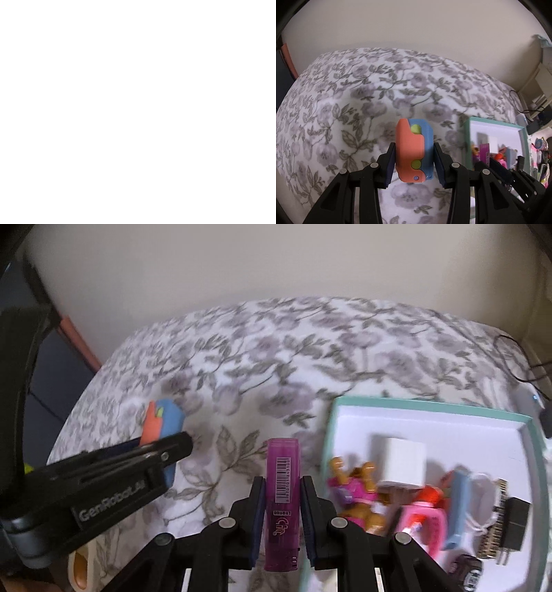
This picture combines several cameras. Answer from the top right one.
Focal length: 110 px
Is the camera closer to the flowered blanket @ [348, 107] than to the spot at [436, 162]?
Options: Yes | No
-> No
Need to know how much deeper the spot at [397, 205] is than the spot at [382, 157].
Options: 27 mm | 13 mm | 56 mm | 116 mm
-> 56 mm
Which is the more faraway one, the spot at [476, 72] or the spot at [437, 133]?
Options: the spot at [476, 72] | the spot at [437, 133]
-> the spot at [476, 72]
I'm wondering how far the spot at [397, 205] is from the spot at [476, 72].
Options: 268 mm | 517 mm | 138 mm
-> 517 mm
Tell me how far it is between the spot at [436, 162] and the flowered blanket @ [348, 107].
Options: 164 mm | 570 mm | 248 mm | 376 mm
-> 248 mm
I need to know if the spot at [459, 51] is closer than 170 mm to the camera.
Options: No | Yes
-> No
